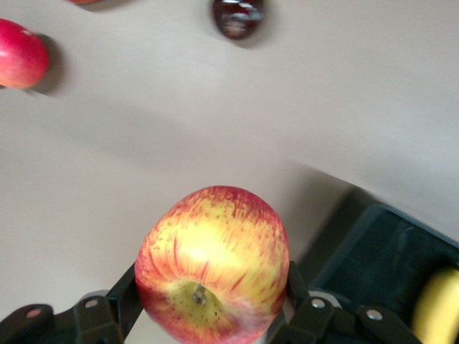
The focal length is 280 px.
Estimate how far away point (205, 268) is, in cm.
10.8
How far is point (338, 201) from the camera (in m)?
0.373
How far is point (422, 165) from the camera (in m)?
0.346
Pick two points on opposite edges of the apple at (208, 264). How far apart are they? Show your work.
True size ≈ 7.0 cm
Opposite edges: (135, 264), (288, 264)
Apparent size = 288 − 135 = 153 px
